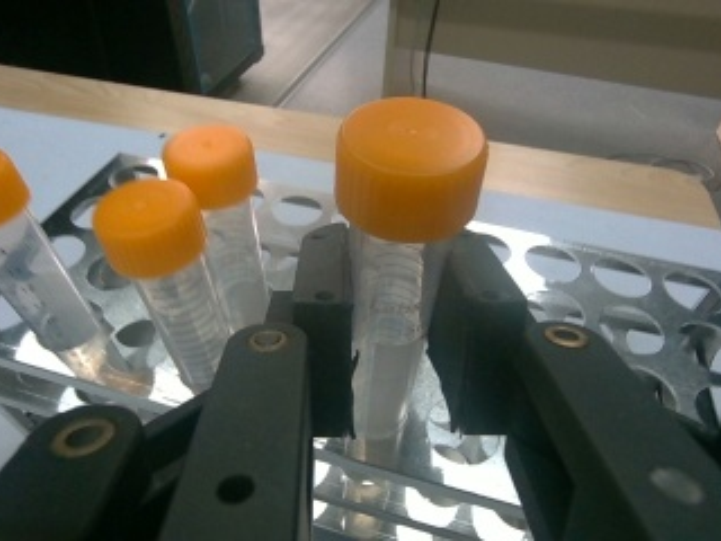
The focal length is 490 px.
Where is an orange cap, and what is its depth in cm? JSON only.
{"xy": [411, 143], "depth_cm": 5.9}
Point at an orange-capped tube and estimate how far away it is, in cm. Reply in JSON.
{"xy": [145, 219], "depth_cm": 9.6}
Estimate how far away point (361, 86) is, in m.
1.968
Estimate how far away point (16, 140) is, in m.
0.350
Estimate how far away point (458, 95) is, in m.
1.940
